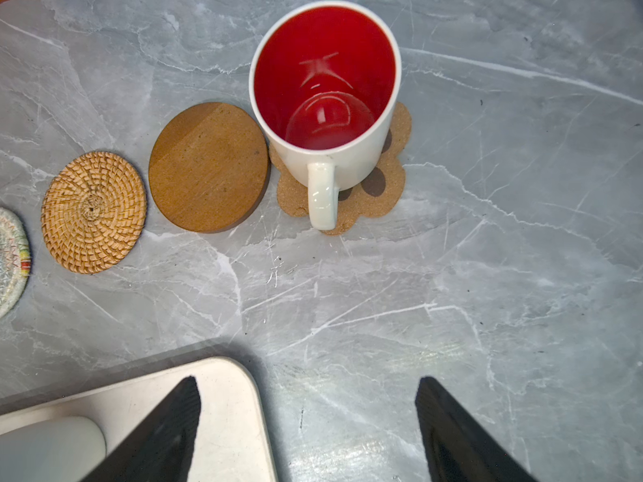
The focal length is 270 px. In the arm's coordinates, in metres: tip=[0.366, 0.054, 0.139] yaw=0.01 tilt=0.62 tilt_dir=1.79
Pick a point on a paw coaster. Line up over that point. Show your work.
Paw coaster: at (393, 185)
Spot straight below the gripper: (333, 324)
Error right in the picture ~ 0.050 m
Error up in the picture ~ 0.104 m
Picture right, in the arm's axes = (cos(yaw), sin(yaw)) = (cos(0.01), sin(0.01)) = (1.000, 0.010)
Picture up, in the arm's axes = (-sin(yaw), cos(yaw)) = (-0.010, 1.000)
Move = error right * picture right + error up * picture up = 0.050 * (1.000, 0.010) + 0.104 * (-0.010, 1.000) = (0.049, 0.104) m
Target = tip + move = (0.366, 0.054) + (0.049, 0.104) = (0.415, 0.158) m
Length of the move = sqrt(0.049**2 + 0.104**2) = 0.115 m
Lined up before moving (within 0.02 m)? 0.115 >= 0.02, so no
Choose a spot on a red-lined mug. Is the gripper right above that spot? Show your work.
Red-lined mug: at (357, 164)
Spot straight below the gripper: (333, 324)
Error right in the picture ~ 0.020 m
Error up in the picture ~ 0.101 m
Picture right, in the arm's axes = (cos(yaw), sin(yaw)) = (cos(0.01), sin(0.01)) = (1.000, 0.010)
Picture up, in the arm's axes = (-sin(yaw), cos(yaw)) = (-0.010, 1.000)
Move = error right * picture right + error up * picture up = 0.020 * (1.000, 0.010) + 0.101 * (-0.010, 1.000) = (0.019, 0.101) m
Target = tip + move = (0.366, 0.054) + (0.019, 0.101) = (0.385, 0.155) m
Length of the move = sqrt(0.019**2 + 0.101**2) = 0.103 m
Lined up (within 0.02 m)? 0.103 >= 0.02, so no
